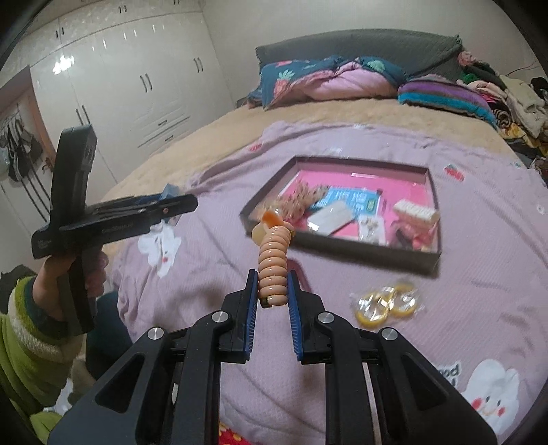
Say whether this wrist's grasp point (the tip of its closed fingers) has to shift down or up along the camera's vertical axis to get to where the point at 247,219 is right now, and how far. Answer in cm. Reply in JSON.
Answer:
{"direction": "up", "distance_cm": 4.5}

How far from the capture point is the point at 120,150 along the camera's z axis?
5.324ft

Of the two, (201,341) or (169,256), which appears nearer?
(201,341)

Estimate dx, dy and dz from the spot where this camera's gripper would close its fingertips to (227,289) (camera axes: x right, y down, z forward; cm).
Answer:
(-6.4, 5.5, 15.1)

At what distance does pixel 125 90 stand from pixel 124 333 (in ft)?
7.626

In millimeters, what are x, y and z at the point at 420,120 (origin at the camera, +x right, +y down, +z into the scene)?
(608, -427, 624)

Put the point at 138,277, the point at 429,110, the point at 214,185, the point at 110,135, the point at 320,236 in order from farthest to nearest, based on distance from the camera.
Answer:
the point at 110,135
the point at 429,110
the point at 214,185
the point at 138,277
the point at 320,236

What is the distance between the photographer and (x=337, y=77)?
3.434 ft

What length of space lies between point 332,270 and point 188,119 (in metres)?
2.601

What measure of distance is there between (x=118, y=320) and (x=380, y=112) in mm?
1148

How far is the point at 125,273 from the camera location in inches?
13.93

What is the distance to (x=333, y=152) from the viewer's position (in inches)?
19.67

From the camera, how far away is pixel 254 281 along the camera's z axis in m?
0.115

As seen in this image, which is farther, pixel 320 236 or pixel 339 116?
pixel 339 116

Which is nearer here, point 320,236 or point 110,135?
point 320,236

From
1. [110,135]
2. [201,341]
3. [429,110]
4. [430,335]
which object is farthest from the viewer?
[110,135]

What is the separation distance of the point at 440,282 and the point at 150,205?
0.332 metres

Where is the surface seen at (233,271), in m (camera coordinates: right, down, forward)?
(-0.058, 0.070, 0.303)

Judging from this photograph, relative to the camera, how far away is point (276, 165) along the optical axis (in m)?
0.506

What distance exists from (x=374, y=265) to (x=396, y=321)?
0.083 metres

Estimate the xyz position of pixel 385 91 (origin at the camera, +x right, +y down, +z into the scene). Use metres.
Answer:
(0.699, -0.818, 0.962)

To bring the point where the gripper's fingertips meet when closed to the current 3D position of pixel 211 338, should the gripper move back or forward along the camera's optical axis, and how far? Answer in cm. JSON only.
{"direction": "back", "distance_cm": 6.3}

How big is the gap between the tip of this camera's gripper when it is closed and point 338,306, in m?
0.134

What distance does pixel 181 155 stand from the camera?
0.936 meters

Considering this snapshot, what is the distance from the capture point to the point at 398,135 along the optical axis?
0.517 metres

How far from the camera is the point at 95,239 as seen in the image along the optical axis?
11.7 centimetres

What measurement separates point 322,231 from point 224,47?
3037 mm
